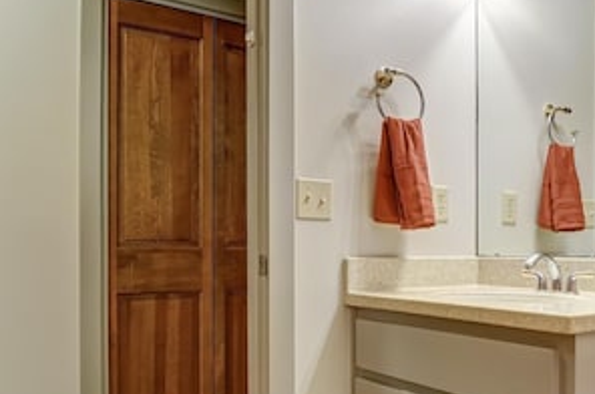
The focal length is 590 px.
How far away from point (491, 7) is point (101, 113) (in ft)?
5.11

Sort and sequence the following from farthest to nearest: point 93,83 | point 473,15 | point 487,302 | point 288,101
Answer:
point 93,83 → point 473,15 → point 288,101 → point 487,302

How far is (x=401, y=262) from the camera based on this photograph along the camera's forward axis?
1.81m

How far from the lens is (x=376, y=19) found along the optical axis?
1.86 m

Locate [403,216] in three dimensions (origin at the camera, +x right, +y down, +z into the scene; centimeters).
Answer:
(32, 6, 172)

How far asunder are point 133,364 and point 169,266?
431 millimetres

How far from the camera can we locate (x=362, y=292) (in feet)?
5.57

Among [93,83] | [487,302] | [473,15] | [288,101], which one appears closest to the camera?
[487,302]

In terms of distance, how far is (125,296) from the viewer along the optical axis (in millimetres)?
2527

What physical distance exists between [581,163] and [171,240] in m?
1.70

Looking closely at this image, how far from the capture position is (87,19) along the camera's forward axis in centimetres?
251

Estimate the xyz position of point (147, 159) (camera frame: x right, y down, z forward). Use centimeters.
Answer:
(-60, -15, 259)

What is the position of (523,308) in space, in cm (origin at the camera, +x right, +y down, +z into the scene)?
(50, 25, 123)

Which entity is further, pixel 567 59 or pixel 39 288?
pixel 39 288

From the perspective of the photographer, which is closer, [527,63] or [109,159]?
[527,63]

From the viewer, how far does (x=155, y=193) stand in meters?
2.60

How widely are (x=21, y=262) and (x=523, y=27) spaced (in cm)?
200

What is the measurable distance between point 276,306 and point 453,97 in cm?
95

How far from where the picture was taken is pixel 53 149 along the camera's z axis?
2.43 meters

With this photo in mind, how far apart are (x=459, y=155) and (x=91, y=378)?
5.47 ft

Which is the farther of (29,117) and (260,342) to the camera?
(29,117)

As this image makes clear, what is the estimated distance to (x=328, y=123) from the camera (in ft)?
5.73

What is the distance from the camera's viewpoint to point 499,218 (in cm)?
194
